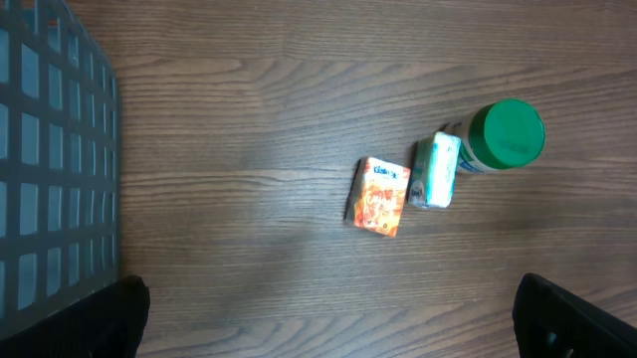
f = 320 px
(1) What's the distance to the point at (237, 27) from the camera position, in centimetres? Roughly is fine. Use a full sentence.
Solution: From the lens, the point at (237, 27) is about 35 cm away.
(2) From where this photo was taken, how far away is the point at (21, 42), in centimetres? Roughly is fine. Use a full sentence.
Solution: From the lens, the point at (21, 42) is about 16 cm away.
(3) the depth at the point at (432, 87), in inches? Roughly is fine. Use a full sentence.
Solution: The distance between the lens and the point at (432, 87) is 15 in.
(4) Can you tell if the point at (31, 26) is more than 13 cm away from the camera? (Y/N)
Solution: Y
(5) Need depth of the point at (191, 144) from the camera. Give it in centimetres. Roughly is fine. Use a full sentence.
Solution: Looking through the camera, the point at (191, 144) is about 34 cm away.
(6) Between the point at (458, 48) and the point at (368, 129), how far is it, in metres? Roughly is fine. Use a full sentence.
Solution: The actual distance between the point at (368, 129) and the point at (458, 48) is close to 0.16 m.
